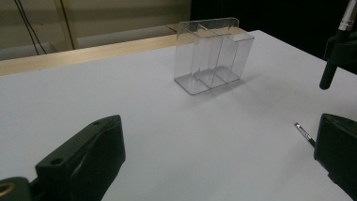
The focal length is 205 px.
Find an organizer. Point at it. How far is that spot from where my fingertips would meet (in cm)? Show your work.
Where the fingertips would meet: at (216, 122), depth ~ 11.4 cm
Organizer: at (211, 54), depth ~ 30.7 cm
Forward = object depth - fingertip depth = 30.7 - 11.4 = 19.3 cm
Right of the fingertips ~ 0.9 cm
Down from the fingertips ~ -8.9 cm
Straight-line distance = sqrt(forward**2 + right**2 + down**2) = sqrt(19.3**2 + 0.9**2 + (-8.9)**2) = 21.3 cm
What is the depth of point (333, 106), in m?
0.383
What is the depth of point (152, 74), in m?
0.368
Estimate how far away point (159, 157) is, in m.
0.238
